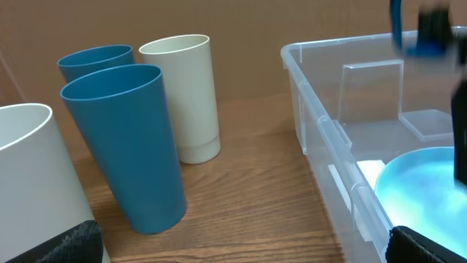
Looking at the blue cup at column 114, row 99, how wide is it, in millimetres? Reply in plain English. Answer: The width of the blue cup at column 114, row 99 is 74 millimetres.
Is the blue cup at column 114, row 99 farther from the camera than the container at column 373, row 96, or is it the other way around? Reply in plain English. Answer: Given the blue cup at column 114, row 99 and the container at column 373, row 96, the farther one from the lens is the container.
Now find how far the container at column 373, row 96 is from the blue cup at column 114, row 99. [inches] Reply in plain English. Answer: A straight line from the blue cup at column 114, row 99 to the container at column 373, row 96 would be 15.0 inches long.
